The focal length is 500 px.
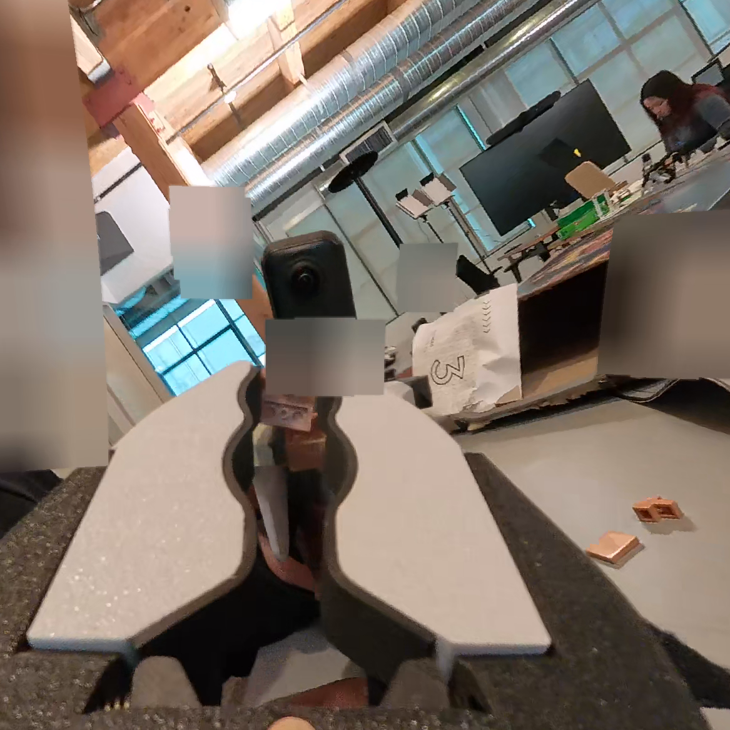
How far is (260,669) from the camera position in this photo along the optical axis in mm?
300

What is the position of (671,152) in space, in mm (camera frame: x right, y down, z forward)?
(1621, -1127, 3161)

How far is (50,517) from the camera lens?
2.80 inches

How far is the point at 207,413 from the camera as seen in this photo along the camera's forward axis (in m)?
0.100

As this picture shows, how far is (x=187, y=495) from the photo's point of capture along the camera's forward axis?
7.9 cm

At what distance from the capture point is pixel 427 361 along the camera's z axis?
563 mm

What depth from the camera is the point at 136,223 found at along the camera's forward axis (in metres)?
4.406

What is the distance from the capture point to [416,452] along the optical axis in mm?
97

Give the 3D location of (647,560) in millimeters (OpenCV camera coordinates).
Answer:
(113, 83, 222)

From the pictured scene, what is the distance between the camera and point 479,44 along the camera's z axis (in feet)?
17.978

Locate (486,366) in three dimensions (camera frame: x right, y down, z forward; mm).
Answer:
(109, 6, 505)

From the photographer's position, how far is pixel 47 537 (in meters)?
0.068
